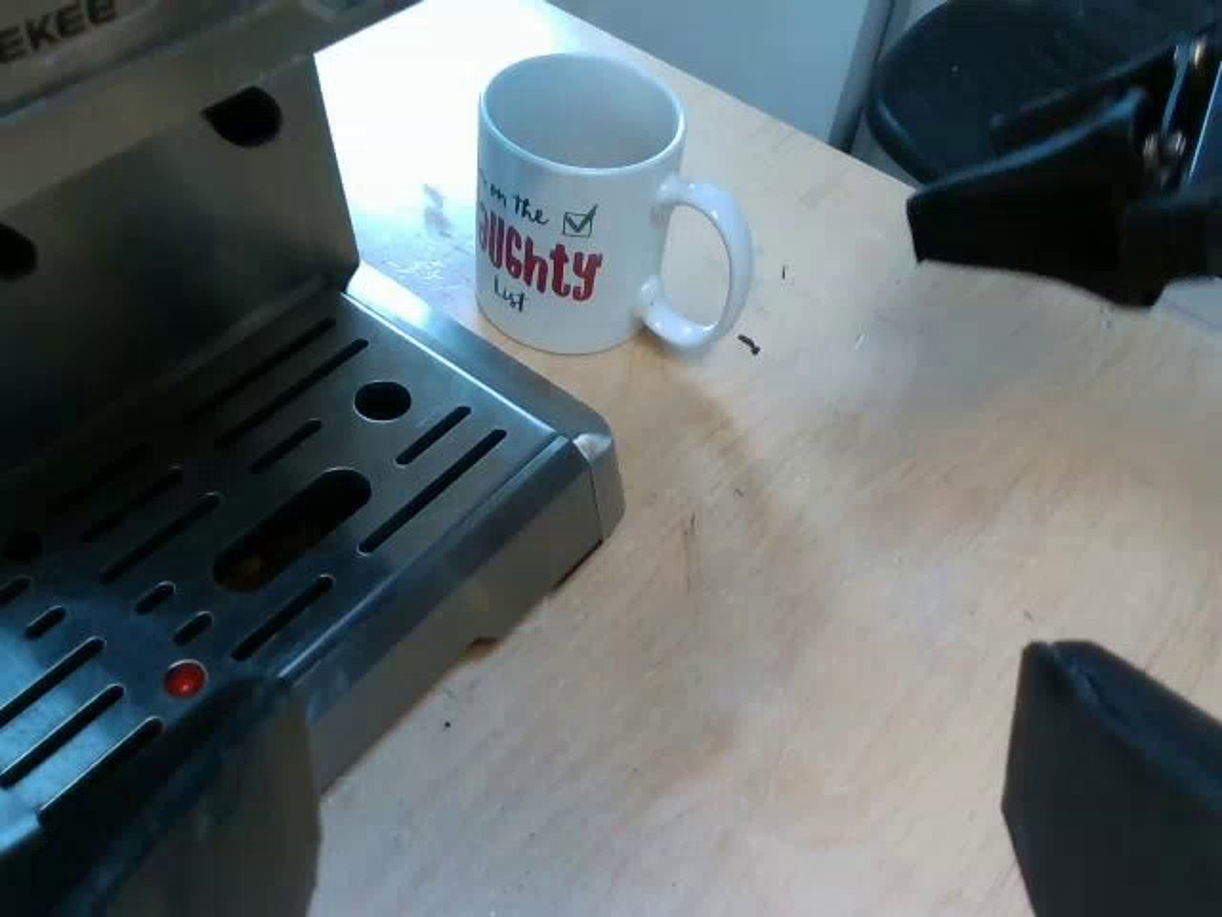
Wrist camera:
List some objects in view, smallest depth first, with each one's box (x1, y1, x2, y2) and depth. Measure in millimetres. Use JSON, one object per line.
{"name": "silver espresso machine", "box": [0, 0, 622, 917], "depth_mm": 359}
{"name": "white mug", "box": [477, 53, 752, 353], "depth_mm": 426}
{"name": "black round stool", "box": [867, 0, 1216, 181], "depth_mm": 1008}

